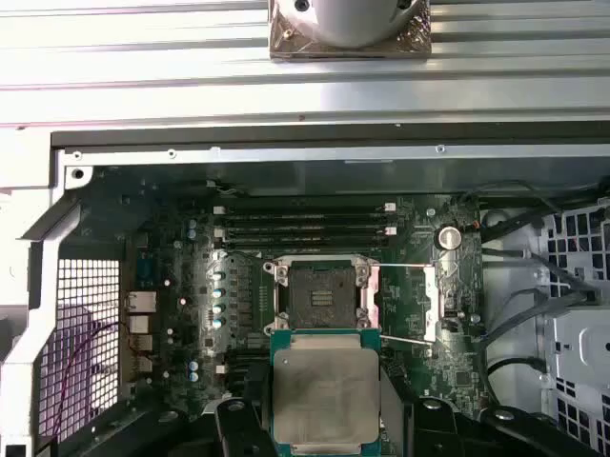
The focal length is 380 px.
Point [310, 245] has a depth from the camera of 34 centimetres.
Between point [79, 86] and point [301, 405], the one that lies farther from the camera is point [79, 86].
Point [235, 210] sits 34 centimetres from the camera.
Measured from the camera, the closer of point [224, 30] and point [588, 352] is point [588, 352].
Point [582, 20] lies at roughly 37 centimetres from the camera.
